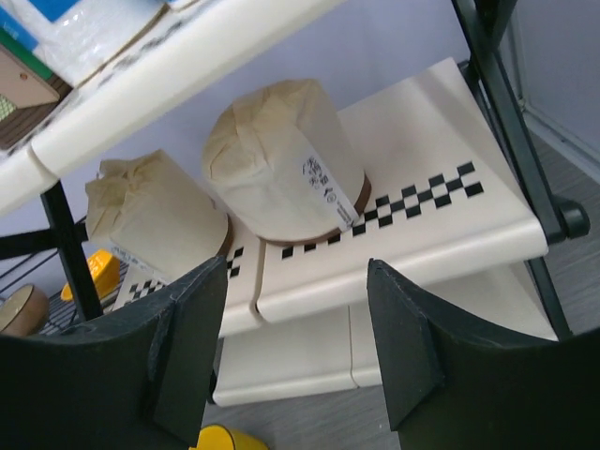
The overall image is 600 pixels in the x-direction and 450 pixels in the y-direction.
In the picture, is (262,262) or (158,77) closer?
(158,77)

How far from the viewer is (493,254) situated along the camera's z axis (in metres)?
0.247

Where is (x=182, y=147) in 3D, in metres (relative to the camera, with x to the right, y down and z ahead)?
(-0.207, -0.134, 0.638)

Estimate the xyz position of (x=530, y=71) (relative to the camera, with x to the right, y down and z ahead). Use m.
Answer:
(0.367, -0.245, 0.582)

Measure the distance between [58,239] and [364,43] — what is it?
1.642 feet

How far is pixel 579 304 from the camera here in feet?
1.295

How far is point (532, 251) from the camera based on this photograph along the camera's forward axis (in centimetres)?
23.9

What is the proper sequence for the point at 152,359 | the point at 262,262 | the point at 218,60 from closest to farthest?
the point at 152,359 → the point at 218,60 → the point at 262,262

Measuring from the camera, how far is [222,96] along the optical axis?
588 mm

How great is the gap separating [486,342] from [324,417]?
46.1 centimetres

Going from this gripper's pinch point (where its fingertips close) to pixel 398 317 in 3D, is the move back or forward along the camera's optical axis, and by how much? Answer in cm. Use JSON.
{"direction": "back", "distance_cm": 4.8}

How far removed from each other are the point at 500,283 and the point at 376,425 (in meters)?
0.221

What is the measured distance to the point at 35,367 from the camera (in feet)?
0.154

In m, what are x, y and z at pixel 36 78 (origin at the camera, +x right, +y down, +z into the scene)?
(-0.214, -0.118, 0.293)

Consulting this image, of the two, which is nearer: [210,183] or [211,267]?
[211,267]

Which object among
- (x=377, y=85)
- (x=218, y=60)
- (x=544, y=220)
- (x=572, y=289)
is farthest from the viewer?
(x=377, y=85)

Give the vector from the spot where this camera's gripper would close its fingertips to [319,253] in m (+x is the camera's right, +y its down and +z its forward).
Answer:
(0.019, 0.008, 0.176)

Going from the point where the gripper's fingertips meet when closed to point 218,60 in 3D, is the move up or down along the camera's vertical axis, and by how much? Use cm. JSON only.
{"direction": "up", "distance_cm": 8.6}

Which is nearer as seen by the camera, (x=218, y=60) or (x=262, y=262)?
(x=218, y=60)

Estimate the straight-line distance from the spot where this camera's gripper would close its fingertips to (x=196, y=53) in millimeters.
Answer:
98

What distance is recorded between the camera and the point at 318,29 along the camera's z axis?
1.762 ft

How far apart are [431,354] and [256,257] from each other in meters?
0.301

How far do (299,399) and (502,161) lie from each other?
39.4 centimetres

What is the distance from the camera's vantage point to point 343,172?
0.293 meters

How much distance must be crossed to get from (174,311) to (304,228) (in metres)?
0.222

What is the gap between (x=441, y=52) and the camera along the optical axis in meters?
0.578

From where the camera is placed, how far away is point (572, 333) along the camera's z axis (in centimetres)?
36.8
